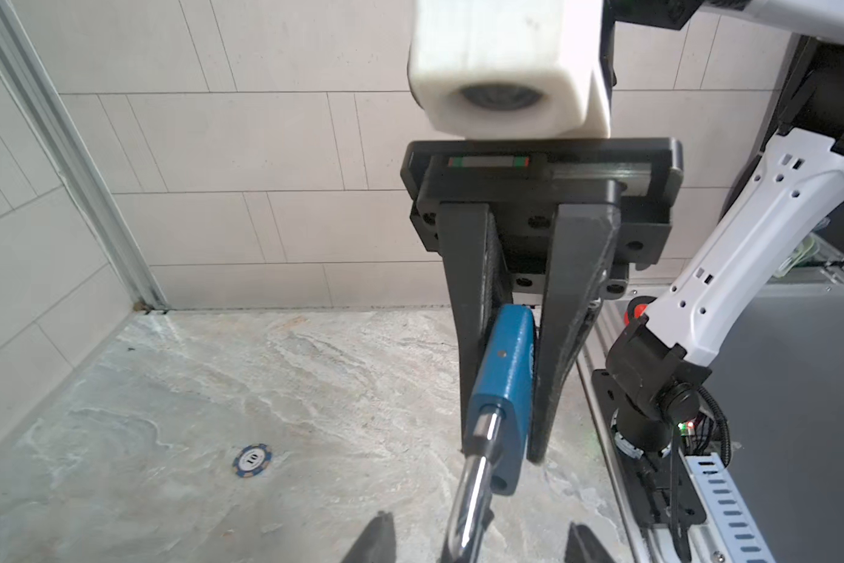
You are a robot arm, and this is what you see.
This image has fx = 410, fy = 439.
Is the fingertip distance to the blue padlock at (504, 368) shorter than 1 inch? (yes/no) No.
